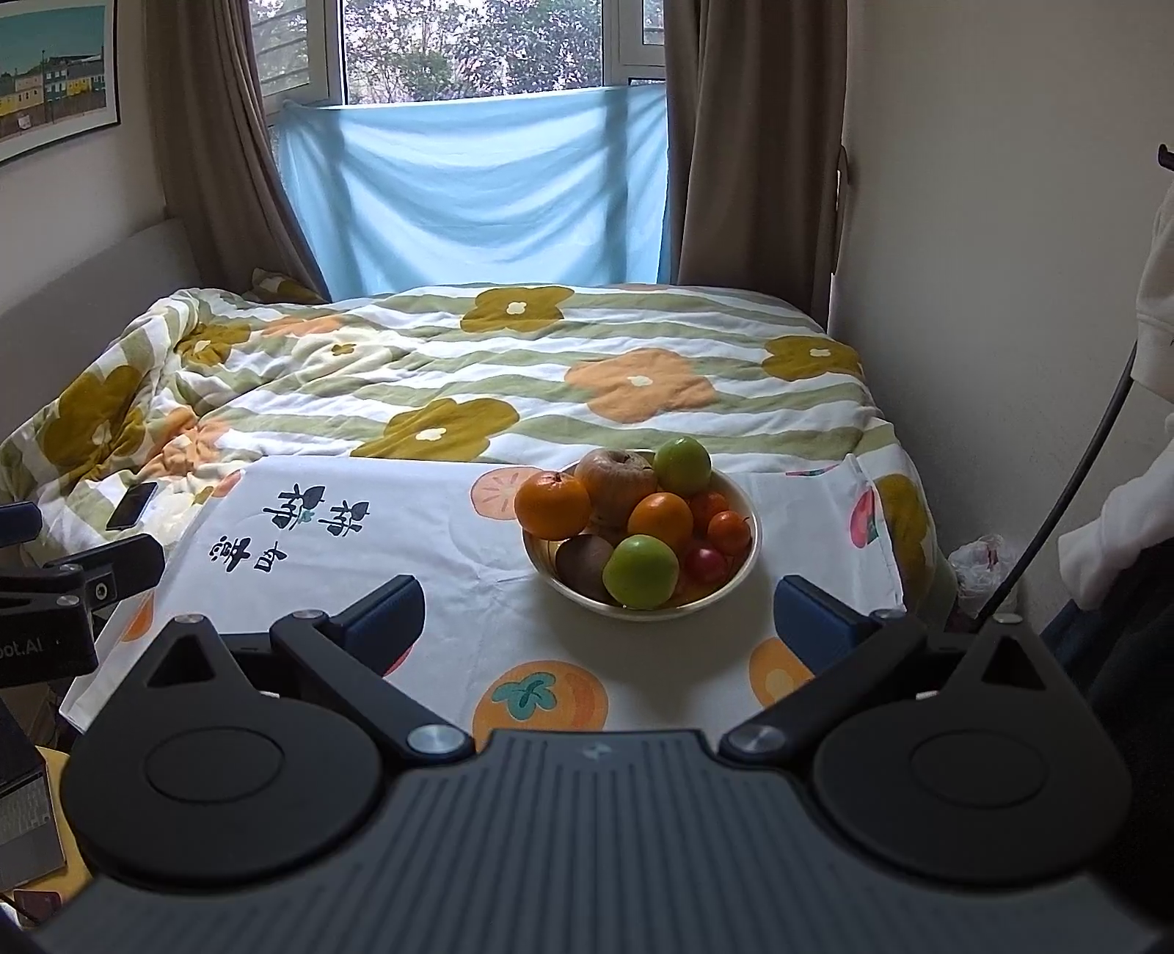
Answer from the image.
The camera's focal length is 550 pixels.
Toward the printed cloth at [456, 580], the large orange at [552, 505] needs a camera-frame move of 0.09 metres to the left, 0.07 metres down and 0.03 metres forward.
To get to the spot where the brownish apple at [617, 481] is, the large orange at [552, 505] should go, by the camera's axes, 0.05 metres to the right, 0.02 metres up and 0.03 metres forward.
